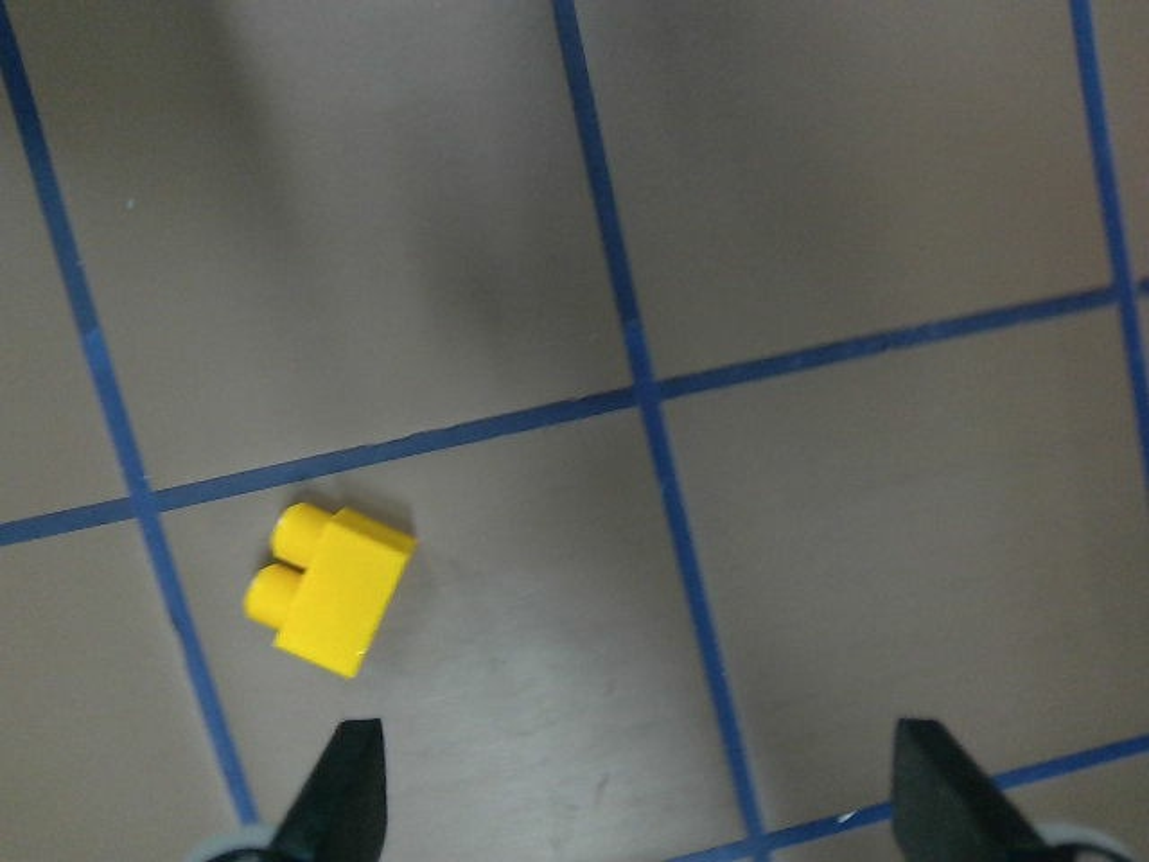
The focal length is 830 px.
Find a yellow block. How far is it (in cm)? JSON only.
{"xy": [325, 597], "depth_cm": 36.6}
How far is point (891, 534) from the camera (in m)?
0.403
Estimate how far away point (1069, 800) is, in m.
0.429
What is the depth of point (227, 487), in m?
0.380
